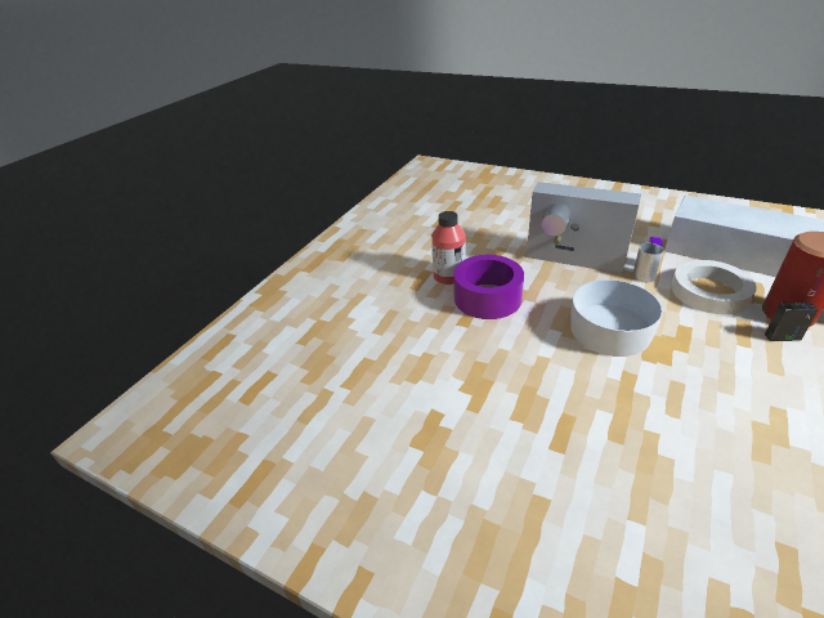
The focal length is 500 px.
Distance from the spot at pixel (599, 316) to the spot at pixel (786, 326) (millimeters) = 233
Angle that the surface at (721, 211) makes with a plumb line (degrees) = 90
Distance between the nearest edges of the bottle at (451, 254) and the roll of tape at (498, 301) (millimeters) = 10
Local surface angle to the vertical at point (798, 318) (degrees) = 0
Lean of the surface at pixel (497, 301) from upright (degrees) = 0
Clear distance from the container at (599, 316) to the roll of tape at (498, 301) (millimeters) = 77
